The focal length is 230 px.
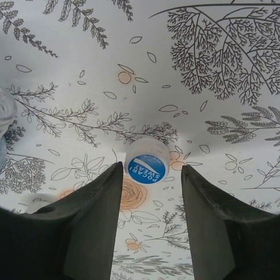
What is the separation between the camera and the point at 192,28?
115 mm

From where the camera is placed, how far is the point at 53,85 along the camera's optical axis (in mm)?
140

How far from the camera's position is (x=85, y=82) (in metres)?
0.136

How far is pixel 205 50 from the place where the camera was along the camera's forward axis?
119 mm

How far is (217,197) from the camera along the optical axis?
0.288ft

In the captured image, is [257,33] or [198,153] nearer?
[257,33]

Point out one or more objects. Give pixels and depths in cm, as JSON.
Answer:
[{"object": "blue-topped cap", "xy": [147, 165], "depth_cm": 14.5}]

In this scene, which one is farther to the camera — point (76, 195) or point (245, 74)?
point (245, 74)

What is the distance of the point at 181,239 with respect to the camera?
20.9 centimetres

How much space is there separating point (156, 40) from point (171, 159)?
7.9 cm

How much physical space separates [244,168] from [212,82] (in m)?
0.070

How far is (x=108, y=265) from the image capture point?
4.12 inches

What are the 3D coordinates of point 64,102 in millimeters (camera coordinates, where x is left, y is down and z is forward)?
(47, -23, 145)

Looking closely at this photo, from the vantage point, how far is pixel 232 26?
0.112 m

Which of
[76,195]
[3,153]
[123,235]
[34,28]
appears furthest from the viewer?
[123,235]

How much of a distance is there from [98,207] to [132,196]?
0.103 m

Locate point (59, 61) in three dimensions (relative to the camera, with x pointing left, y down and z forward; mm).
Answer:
(45, -44, 131)

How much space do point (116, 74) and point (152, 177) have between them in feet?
0.220
